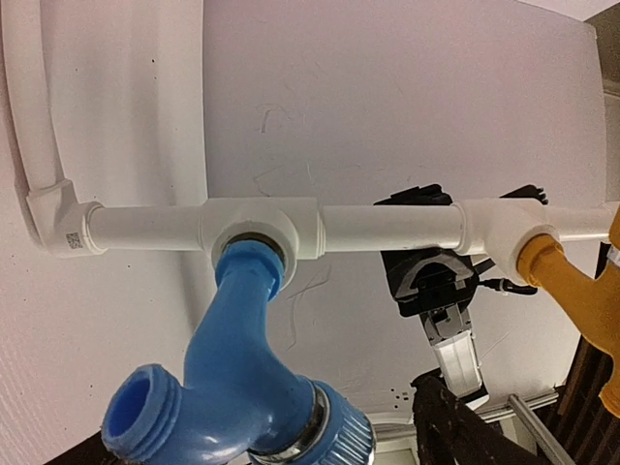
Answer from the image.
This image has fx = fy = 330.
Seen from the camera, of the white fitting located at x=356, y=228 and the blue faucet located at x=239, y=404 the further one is the white fitting.
